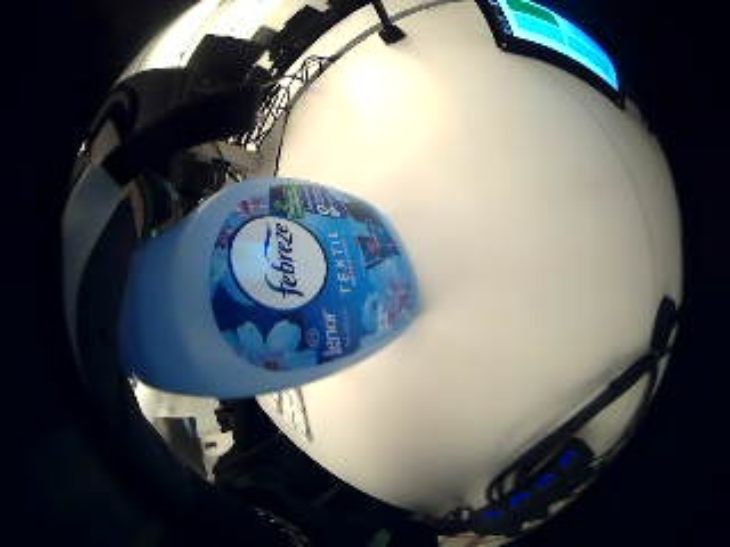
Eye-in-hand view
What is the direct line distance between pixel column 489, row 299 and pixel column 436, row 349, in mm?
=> 44 mm
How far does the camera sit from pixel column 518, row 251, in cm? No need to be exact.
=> 7 cm
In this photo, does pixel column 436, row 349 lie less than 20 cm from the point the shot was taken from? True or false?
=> true
